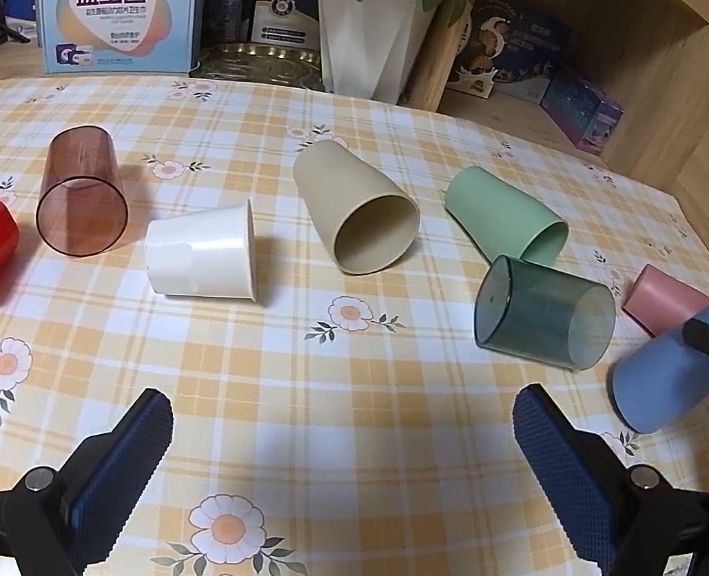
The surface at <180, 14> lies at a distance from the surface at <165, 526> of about 24.3 inches.
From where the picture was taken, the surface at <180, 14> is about 18.9 inches away.
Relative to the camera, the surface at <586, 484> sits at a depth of 2.8 inches.
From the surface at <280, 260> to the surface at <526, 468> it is 8.9 inches.
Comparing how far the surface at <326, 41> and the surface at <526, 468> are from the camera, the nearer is the surface at <526, 468>.
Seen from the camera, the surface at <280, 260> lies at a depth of 12.2 inches.
